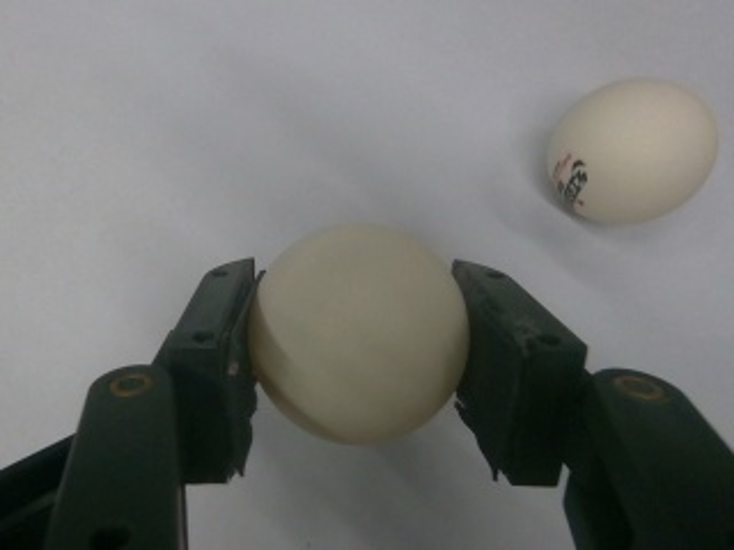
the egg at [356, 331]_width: 3.7 centimetres
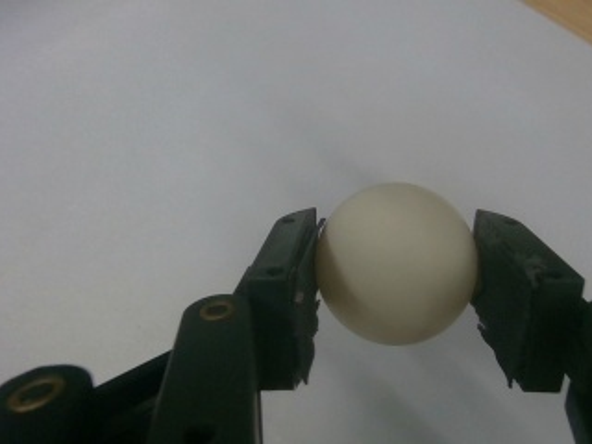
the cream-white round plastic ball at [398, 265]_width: 3.7 centimetres
